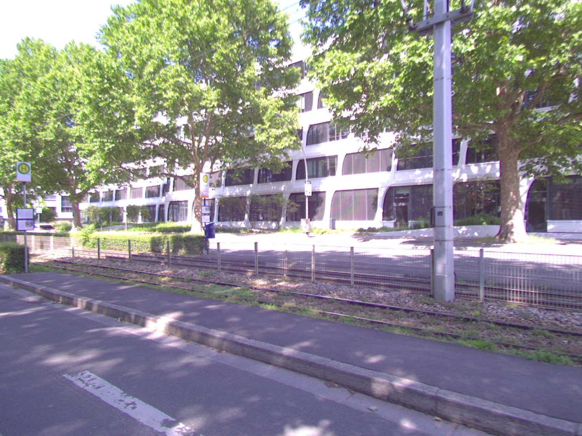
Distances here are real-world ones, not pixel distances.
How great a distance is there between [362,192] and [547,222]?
1536 centimetres

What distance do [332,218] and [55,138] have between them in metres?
31.6

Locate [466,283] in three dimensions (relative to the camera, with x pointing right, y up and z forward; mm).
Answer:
(3118, -1136, 7127)

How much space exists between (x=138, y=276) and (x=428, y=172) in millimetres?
28568

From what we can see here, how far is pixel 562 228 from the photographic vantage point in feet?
92.9

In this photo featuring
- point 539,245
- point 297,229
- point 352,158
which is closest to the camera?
point 539,245

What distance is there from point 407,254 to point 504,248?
17.1 feet

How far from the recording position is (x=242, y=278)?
10.1 meters

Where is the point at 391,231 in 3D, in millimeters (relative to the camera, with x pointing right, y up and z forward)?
(7335, -985, 29007)

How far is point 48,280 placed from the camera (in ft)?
31.7

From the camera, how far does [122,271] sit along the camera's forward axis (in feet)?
40.4

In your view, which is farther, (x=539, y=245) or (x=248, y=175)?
(x=248, y=175)

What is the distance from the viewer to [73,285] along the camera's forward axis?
29.4 ft

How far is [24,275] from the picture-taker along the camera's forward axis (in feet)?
35.6

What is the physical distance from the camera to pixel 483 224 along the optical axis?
26244mm

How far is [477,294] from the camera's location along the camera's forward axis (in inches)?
308

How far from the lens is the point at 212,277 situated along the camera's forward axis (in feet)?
34.3

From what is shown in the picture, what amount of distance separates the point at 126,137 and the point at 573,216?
36.0m

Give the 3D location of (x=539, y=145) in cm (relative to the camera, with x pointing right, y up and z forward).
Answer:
(1126, 320, 1835)

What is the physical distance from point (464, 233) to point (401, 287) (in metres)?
18.5

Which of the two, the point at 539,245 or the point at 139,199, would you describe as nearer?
the point at 539,245

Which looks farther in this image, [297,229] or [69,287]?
[297,229]

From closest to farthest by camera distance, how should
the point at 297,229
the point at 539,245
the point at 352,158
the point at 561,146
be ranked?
the point at 539,245 < the point at 561,146 < the point at 297,229 < the point at 352,158
